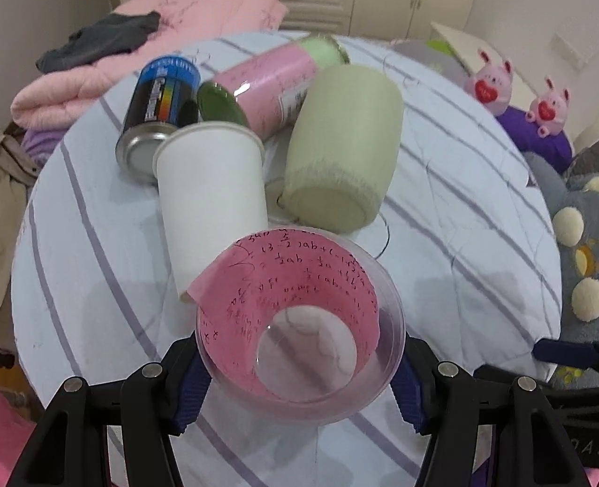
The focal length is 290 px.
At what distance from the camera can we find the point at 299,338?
0.527 ft

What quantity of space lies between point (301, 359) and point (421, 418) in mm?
100

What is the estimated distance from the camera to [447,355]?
0.155 metres

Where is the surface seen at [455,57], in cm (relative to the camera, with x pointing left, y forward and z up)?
(-67.9, 92.7, 80.3)

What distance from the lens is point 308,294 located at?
4.96 inches

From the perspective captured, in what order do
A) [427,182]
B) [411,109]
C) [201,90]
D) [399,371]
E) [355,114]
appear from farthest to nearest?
[411,109], [427,182], [201,90], [355,114], [399,371]

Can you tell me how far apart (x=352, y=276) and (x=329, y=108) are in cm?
11.5

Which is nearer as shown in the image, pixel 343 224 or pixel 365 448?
pixel 365 448

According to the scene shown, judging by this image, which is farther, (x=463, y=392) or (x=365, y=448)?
(x=365, y=448)

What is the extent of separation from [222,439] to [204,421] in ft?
0.047

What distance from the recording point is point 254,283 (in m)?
0.110

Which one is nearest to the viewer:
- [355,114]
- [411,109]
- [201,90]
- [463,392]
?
[463,392]

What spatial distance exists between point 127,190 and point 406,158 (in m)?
0.236

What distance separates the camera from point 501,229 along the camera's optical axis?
0.202 m

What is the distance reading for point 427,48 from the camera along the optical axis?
92.3cm

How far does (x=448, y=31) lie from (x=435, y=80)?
4.420 feet

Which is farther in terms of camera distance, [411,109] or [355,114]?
[411,109]

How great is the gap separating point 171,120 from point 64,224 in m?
0.132

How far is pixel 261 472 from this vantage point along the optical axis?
12.0cm

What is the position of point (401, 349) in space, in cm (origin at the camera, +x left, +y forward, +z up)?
(-3.2, 8.3, -3.3)

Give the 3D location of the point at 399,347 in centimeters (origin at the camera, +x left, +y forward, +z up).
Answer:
(-3.2, 8.3, -3.3)

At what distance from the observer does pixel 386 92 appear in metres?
0.173

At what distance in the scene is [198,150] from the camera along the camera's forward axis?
14.0cm
